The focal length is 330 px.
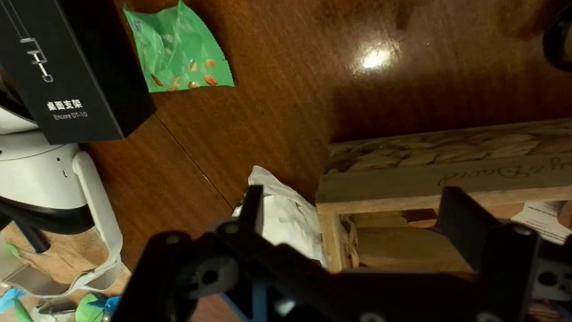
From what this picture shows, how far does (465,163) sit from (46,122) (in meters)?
0.373

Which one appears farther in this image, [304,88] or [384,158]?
[304,88]

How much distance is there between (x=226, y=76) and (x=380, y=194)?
0.187 metres

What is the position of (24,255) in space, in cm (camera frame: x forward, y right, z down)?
(53.4, -42.9, 15.1)

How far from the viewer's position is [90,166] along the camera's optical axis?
15.20 inches

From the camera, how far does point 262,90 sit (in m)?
0.329

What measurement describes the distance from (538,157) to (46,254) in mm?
649

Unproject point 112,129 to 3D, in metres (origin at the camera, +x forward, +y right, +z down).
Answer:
(0.306, -0.165, -0.031)

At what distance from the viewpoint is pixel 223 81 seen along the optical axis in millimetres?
325

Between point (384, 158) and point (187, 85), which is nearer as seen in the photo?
point (384, 158)

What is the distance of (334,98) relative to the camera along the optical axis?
320 mm

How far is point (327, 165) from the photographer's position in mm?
290

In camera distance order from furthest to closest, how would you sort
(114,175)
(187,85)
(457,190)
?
(114,175) > (187,85) > (457,190)

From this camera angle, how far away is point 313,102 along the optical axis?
12.84 inches

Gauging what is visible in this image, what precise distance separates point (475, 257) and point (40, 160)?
1.306 ft

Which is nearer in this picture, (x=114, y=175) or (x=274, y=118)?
(x=274, y=118)

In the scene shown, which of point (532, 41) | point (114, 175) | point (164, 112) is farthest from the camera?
point (114, 175)

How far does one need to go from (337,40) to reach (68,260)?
1.723 feet

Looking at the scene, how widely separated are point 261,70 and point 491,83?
20.8 cm

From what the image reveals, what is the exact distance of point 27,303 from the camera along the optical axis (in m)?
0.582

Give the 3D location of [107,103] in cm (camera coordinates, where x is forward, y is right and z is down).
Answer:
(29.3, -16.2, -5.3)

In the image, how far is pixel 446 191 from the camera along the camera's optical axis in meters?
0.153

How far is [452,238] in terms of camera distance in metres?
0.147
